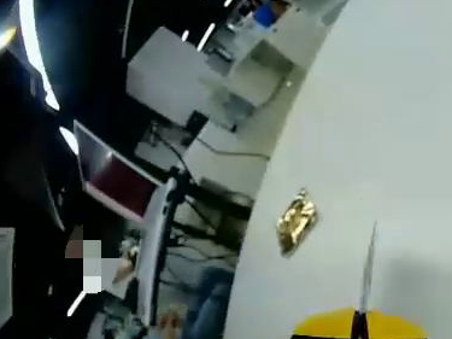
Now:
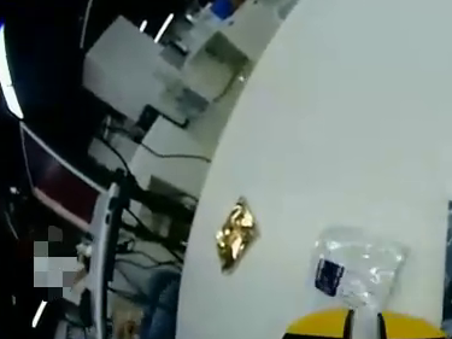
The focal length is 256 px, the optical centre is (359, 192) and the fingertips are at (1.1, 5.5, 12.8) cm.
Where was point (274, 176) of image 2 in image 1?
[335, 168]
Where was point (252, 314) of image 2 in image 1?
[309, 293]
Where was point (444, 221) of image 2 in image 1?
out of view
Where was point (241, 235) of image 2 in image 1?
[302, 222]
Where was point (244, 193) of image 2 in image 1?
[305, 184]
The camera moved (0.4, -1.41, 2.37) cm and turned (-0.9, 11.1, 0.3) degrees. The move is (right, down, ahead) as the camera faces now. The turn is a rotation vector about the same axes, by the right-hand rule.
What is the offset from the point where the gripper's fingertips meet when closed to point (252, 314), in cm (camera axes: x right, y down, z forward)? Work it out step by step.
Same point in image 1: (309, 293)
Lens distortion: too large to triangulate
Depth ≈ 18.9 cm
Right of the camera ≈ -9.3 cm
Down from the camera ≈ 10.5 cm
From the fingertips = (right, down, depth) - fingertips = (-9.3, 10.5, 18.9) - (1.1, 5.5, 12.8) = (-10.4, 5.0, 6.1) cm
If I closed now, would that point be between the fingertips? no
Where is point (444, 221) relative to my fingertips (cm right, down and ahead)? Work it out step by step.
Same point in image 1: out of view, so can't triangulate
Depth ≈ 14.1 cm
Right of the camera ≈ 4.9 cm
Down from the camera ≈ 1.6 cm
From the fingertips = (right, down, depth) - fingertips = (4.9, 1.6, 14.1) - (1.1, 5.5, 12.8) = (3.8, -3.9, 1.3) cm
If I closed now, would that point be between the fingertips? no
